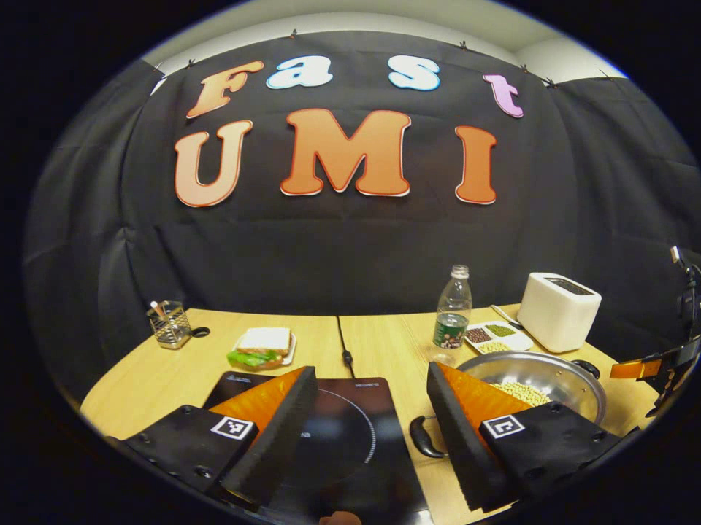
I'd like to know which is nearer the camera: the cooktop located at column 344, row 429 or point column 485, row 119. The cooktop located at column 344, row 429
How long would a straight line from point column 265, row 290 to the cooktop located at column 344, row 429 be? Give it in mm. 533 millimeters
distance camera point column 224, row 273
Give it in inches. 26.1 inches
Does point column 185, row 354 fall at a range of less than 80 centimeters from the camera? Yep
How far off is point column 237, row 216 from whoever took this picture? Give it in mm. 621 millimeters
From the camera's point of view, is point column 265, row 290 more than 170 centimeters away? Nope
